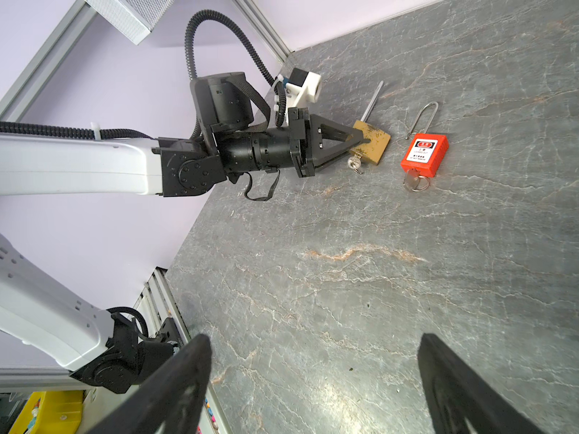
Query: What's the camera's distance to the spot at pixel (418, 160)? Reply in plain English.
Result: It's roughly 27.7 centimeters from the lens.
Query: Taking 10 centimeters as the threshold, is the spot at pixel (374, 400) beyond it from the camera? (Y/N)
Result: Y
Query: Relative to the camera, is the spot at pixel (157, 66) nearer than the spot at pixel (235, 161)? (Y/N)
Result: N
